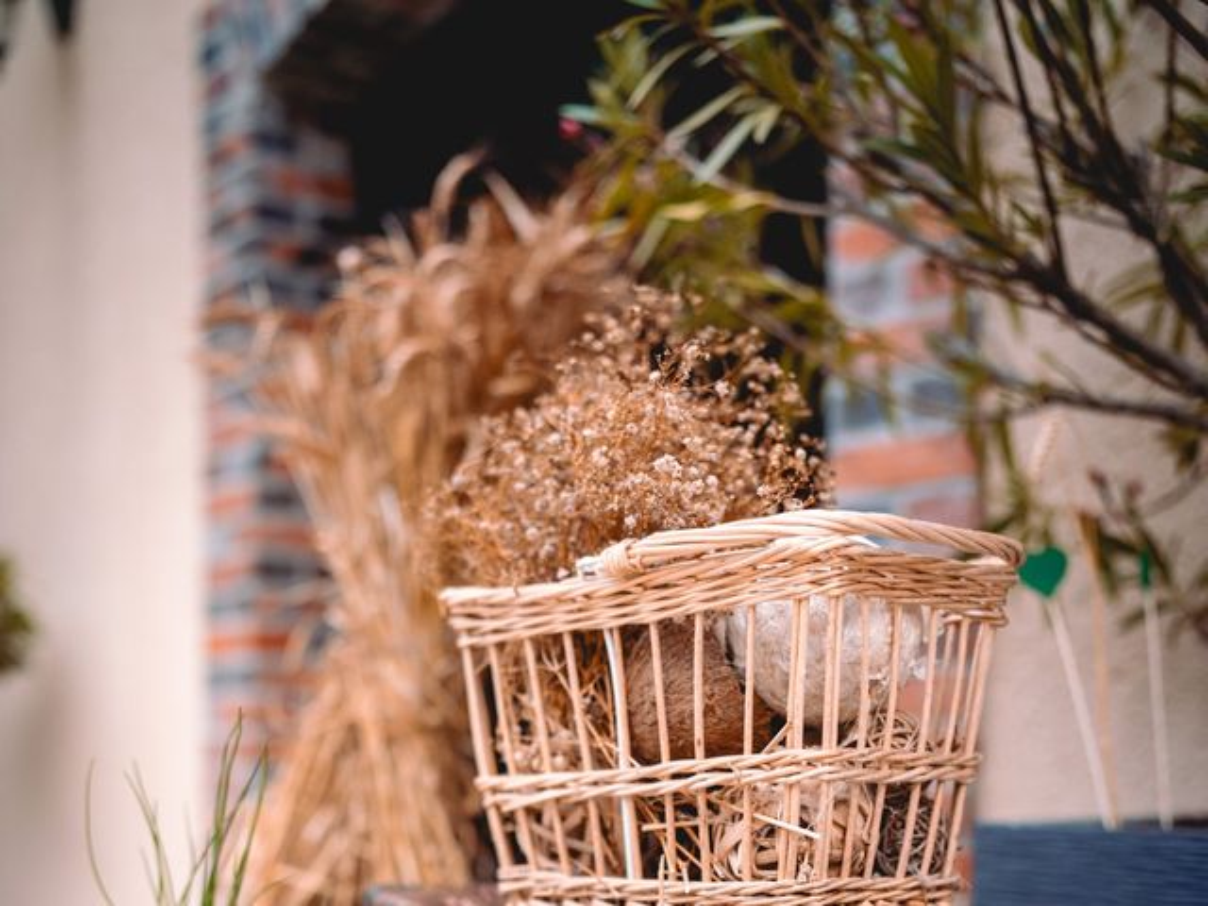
1. real length of the woven basket rim?
(1) 0.43 metres
(2) 0.24 metres
(3) 1.30 metres
(4) 0.74 metres
1
2. The woven basket rim is how far from the camera?
(1) 1.03 metres
(2) 1.54 metres
2
